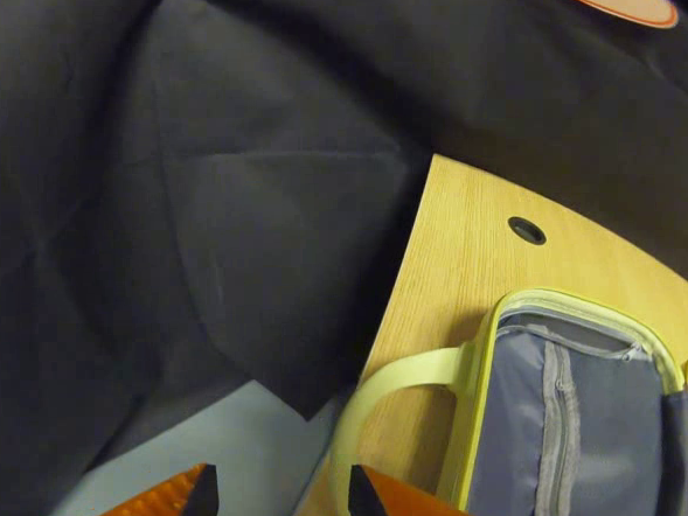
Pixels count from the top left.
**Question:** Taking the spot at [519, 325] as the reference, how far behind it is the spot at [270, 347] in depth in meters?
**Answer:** 0.438

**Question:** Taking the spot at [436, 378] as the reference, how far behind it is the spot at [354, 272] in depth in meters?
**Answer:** 0.460

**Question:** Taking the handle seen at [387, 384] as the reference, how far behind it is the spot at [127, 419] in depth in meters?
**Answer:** 0.381

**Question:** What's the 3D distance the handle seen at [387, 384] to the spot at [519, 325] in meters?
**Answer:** 0.149

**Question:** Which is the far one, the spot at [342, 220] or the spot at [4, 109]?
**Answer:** spot at [342, 220]

